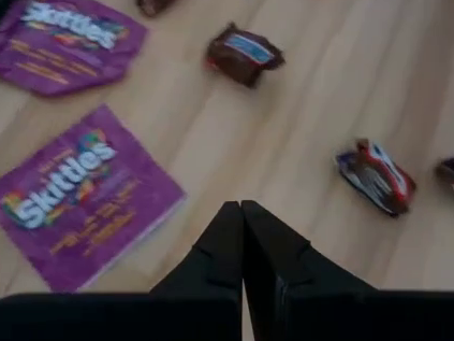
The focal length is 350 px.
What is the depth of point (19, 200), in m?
0.182
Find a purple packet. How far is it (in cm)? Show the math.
Pixel: (61, 47)
Endpoints: (1, 21), (126, 70)
Span in the image = √((126 - 1)² + (70 - 21)²) = 134 px
Real span ≈ 7.9 cm
Depth = focal length · real span / span in the image = 350 · 7.9 / 134 = 20.6 cm
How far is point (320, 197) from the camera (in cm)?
20.8
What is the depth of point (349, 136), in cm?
22.3
